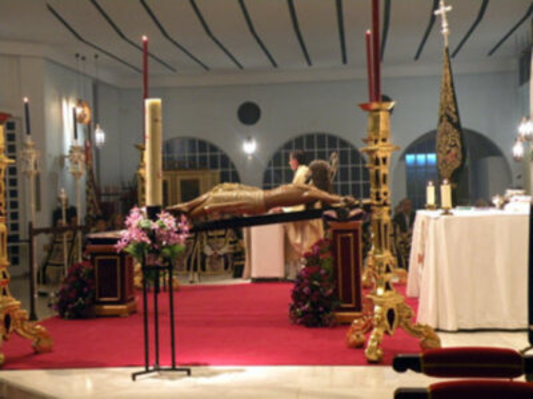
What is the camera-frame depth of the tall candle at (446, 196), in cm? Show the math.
Edges: (445, 179), (446, 209)
True size across the view ≈ 26.6 cm
Size in the image = √((446 - 445)² + (209 - 179)²) = 30 px
Focal length ≈ 860 px
Distance from the camera = focal length × true size / size in the image = 860 × 26.6 / 30 = 762.5 cm
